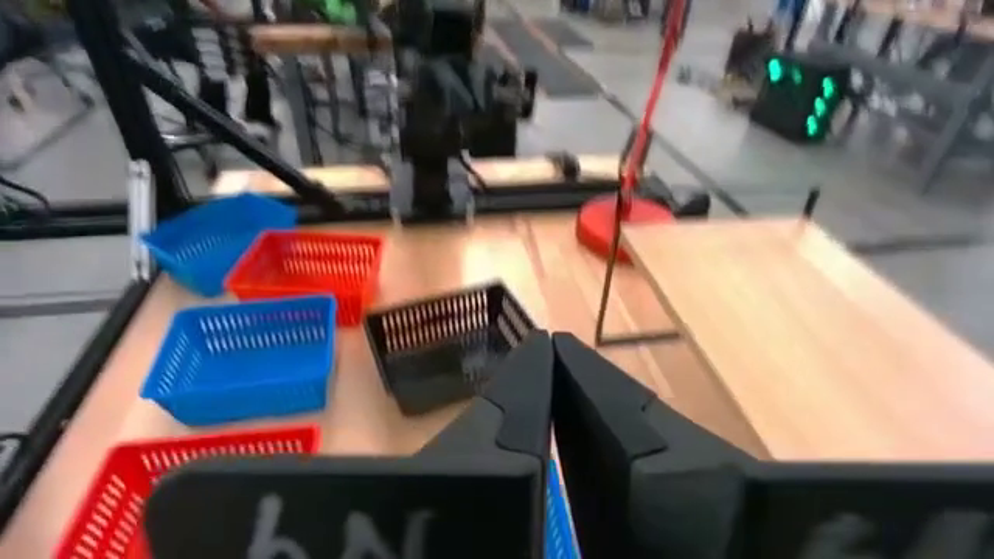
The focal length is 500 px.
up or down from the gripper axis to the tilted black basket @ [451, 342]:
down
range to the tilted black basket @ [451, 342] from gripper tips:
16.8 inches
